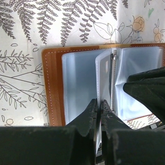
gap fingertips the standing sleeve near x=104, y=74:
2.9 cm
